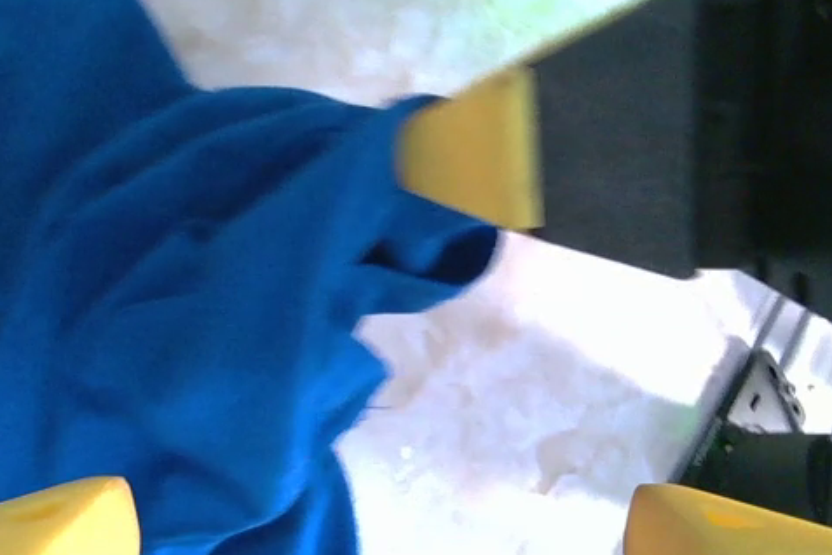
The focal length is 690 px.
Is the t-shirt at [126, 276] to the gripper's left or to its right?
left
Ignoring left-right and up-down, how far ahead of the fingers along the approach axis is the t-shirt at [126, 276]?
about 4.1 inches
